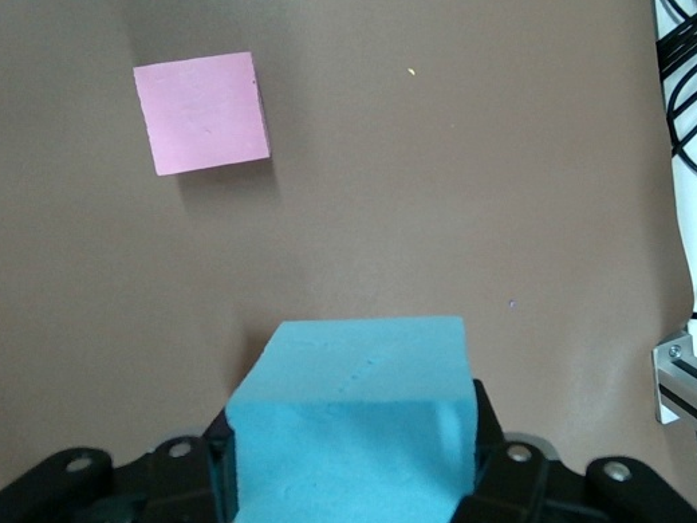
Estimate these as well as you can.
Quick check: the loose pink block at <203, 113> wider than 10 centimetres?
no
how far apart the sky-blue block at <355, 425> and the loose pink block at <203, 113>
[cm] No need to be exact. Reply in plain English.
Close to 22 centimetres.
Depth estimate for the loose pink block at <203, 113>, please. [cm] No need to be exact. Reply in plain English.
That's 29 centimetres.
